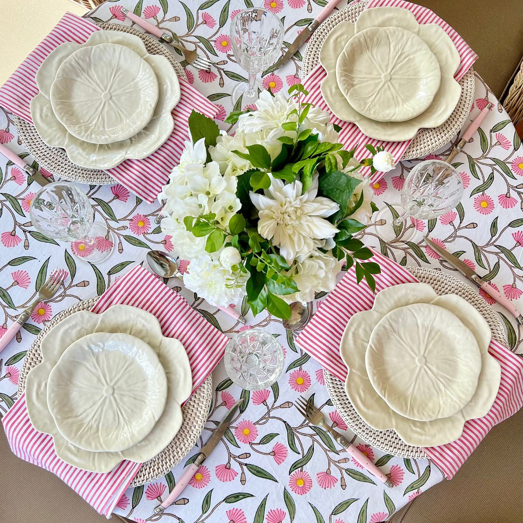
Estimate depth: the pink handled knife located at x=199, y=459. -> 1080 mm
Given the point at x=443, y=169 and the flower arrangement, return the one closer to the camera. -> the flower arrangement
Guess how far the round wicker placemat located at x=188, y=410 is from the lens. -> 1076 mm
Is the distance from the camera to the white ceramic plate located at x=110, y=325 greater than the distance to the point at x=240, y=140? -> yes
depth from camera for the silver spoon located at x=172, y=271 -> 1147 mm
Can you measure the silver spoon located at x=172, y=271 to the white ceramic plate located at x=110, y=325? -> 143 mm
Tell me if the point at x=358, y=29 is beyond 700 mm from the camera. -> yes
